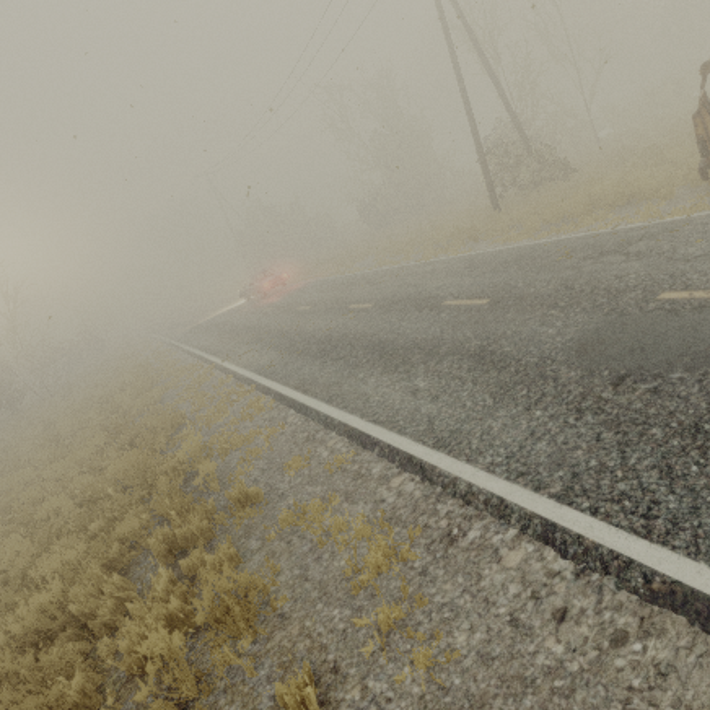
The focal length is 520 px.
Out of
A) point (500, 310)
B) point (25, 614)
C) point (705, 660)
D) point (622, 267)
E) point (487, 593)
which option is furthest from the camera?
point (500, 310)

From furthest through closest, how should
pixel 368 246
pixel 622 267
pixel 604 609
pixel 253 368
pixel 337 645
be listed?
1. pixel 368 246
2. pixel 253 368
3. pixel 622 267
4. pixel 337 645
5. pixel 604 609

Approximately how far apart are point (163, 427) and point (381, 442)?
7.60 metres

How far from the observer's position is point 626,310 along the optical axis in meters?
6.67

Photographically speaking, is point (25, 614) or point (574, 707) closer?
point (574, 707)

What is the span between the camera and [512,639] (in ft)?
12.1

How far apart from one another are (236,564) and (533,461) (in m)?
3.50

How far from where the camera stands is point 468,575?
439 centimetres

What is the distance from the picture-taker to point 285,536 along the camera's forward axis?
20.5 ft

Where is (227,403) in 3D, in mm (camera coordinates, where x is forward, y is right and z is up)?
(13025, -3097, -1103)

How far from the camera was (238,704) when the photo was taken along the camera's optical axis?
4382 millimetres

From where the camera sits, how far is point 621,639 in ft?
10.9

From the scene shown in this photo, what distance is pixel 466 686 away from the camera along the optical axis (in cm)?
357

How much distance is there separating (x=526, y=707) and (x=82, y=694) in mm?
4243

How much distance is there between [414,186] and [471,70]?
99.2 ft

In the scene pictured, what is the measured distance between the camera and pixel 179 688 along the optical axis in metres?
4.62

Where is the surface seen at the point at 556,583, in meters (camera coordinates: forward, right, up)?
(3.87, 1.45, -1.62)

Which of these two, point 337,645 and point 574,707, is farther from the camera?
point 337,645

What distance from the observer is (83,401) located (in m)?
23.9

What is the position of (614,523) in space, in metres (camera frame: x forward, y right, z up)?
(3.90, 1.91, -1.22)

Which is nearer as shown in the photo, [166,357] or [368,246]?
[166,357]
